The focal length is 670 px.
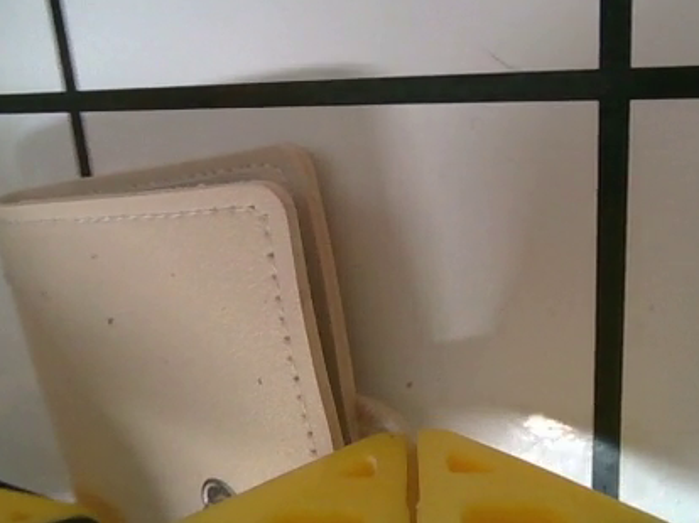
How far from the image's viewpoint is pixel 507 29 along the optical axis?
0.281 feet

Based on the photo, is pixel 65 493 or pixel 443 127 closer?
pixel 443 127

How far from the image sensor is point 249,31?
10.5cm

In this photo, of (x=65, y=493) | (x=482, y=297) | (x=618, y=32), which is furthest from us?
(x=65, y=493)

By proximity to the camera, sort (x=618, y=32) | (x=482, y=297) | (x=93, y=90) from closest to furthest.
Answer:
(x=618, y=32) → (x=482, y=297) → (x=93, y=90)

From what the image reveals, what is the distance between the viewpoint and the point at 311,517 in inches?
2.84

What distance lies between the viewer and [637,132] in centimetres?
8.2

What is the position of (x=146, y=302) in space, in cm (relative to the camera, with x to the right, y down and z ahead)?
(-3.2, 0.6, 10.9)

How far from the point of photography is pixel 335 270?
10.9 centimetres

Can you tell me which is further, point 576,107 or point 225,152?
point 225,152

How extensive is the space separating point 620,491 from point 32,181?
0.126m

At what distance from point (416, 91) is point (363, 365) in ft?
0.154

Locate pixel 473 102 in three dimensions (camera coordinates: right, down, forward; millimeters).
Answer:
(17, -22, 91)

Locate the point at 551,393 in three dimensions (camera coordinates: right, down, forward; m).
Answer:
(0.030, 0.020, 0.099)

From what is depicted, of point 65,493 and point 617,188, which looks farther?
point 65,493

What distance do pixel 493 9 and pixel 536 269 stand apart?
0.120 feet

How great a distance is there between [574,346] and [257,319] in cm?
4.6

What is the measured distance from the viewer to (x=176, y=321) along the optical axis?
0.106m

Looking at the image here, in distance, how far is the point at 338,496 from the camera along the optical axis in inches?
2.89

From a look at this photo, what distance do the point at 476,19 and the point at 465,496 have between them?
6.0 centimetres

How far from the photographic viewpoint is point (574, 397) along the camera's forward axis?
9.7 centimetres

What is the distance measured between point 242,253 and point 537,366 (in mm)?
46

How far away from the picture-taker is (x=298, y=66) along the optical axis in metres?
0.103
